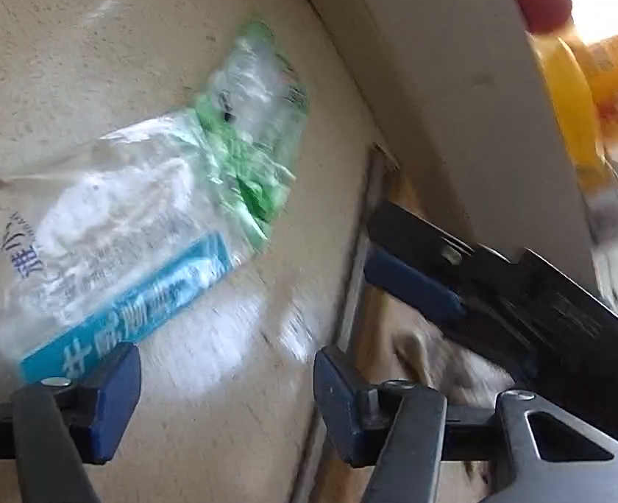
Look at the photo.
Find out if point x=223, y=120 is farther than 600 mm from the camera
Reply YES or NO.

NO

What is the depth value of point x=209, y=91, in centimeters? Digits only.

25.7

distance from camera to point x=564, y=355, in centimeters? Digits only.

21.2

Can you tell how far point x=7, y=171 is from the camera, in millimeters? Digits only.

149

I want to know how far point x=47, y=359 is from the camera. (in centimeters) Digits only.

14.0

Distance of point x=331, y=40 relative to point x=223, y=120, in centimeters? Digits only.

25.0

